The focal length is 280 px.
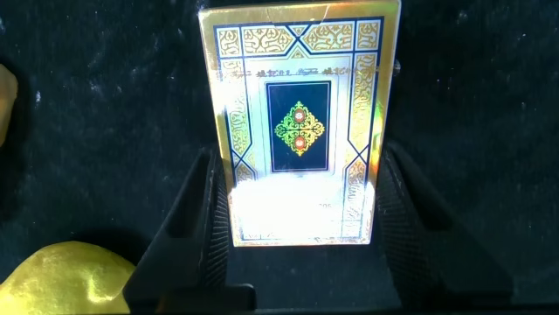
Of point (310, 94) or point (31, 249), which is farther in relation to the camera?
point (31, 249)

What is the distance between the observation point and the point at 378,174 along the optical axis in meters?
0.111

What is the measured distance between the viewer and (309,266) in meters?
0.148

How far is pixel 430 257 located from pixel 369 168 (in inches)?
1.63

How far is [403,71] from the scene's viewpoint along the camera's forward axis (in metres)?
0.104

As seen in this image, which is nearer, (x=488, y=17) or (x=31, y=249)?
(x=488, y=17)

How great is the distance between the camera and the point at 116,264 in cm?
12.2

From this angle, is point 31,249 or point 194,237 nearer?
point 194,237

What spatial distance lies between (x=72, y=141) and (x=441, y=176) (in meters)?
0.160

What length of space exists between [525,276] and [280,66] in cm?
16.6

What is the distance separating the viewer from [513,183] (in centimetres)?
12.2

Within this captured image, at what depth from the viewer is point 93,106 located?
113mm

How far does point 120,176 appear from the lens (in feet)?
0.416

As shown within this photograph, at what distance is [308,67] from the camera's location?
0.305 feet

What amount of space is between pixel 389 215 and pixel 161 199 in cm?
9.9

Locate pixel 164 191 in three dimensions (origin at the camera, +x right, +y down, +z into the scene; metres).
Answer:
(-0.050, 0.016, 0.130)

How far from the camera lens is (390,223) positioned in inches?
3.92

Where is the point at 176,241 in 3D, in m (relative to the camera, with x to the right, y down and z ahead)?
(-0.029, 0.025, 0.083)

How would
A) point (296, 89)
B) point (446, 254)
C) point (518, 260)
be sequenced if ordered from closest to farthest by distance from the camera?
point (446, 254) < point (296, 89) < point (518, 260)

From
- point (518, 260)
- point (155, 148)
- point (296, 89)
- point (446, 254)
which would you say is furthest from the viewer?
point (518, 260)

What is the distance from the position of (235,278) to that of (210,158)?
0.080m

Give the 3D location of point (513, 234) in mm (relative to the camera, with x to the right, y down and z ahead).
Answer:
(115, 38, 135)

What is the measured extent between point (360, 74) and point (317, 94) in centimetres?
1.5
